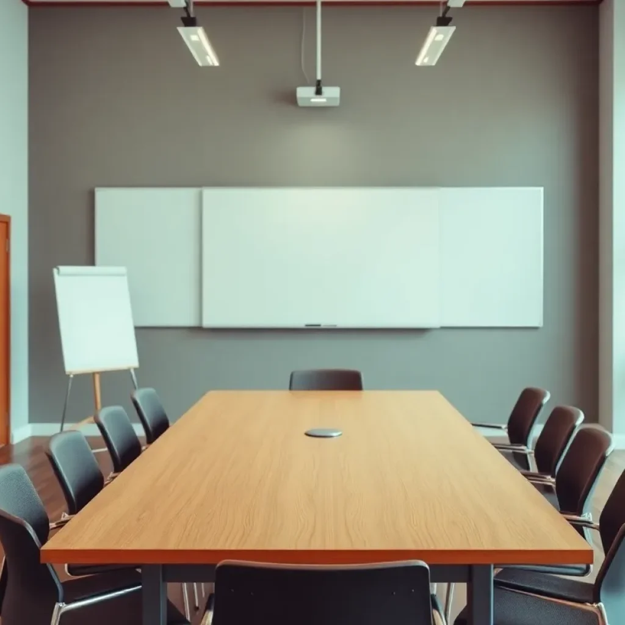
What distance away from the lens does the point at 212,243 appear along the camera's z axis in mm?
6434

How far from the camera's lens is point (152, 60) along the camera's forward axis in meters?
6.50

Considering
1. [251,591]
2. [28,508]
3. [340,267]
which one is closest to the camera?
[251,591]

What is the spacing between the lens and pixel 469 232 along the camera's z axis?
6.43 metres

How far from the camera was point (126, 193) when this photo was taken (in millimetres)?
6449

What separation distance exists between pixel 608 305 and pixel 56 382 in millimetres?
5325

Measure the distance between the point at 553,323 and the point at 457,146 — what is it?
1.94 meters

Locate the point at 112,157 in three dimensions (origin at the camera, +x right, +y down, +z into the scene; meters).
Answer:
(-1.94, -1.51, 6.53)

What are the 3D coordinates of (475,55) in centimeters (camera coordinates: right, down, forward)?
(157, -248, 646)

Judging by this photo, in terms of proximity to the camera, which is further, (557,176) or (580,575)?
(557,176)

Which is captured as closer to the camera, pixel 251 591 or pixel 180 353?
pixel 251 591

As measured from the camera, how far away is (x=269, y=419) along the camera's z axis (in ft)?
11.3

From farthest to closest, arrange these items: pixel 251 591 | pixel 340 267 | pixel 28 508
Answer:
1. pixel 340 267
2. pixel 28 508
3. pixel 251 591

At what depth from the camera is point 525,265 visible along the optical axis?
253 inches

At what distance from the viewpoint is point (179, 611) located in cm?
215

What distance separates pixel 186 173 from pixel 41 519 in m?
4.62

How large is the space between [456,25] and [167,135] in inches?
118

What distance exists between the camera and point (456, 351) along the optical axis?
6496 mm

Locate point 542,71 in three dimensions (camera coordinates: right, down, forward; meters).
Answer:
(2.21, -2.32, 6.45)

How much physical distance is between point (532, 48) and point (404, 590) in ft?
20.3

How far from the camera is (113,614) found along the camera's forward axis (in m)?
2.15

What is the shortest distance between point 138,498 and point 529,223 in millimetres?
5218

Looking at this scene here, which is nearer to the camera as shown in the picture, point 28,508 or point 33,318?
point 28,508
